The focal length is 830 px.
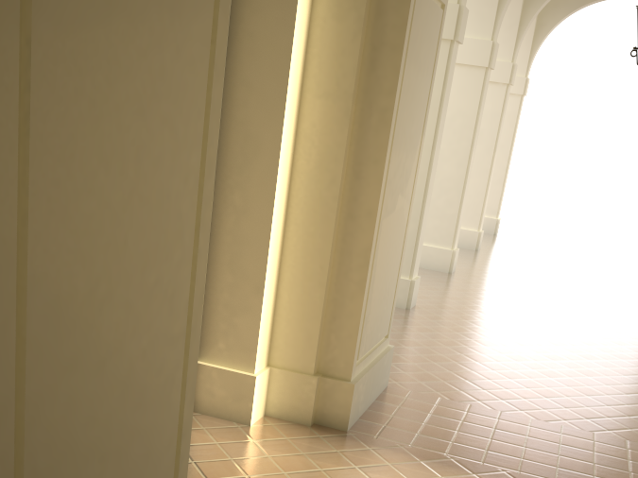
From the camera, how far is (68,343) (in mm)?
2695

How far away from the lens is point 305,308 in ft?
22.1

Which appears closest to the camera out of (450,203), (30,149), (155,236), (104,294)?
(30,149)

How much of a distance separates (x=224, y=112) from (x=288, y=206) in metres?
0.84

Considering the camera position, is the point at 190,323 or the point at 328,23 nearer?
the point at 190,323

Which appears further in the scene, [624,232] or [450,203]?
[624,232]

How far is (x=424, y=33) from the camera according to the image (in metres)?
7.02

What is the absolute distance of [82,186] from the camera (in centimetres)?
267

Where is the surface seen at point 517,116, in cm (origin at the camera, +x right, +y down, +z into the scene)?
(513, -308, 2245)

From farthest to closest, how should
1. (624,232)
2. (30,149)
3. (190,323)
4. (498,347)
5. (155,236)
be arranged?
1. (624,232)
2. (498,347)
3. (190,323)
4. (155,236)
5. (30,149)

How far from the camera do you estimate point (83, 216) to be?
269 cm

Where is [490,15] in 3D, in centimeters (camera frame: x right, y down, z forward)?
(288, -367, 1497)

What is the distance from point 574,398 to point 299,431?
11.6 feet

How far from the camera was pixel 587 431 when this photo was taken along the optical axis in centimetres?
764

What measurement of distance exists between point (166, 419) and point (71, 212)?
1.21 m

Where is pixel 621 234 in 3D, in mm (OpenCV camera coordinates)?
(10176, -123, 28354)

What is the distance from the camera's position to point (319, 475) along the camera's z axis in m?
5.83

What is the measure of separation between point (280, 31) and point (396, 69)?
34.9 inches

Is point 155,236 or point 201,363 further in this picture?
point 201,363

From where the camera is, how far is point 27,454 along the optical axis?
255cm

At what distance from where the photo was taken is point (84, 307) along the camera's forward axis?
2.76 meters

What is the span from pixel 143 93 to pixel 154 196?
1.20ft

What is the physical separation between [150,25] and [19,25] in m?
0.69
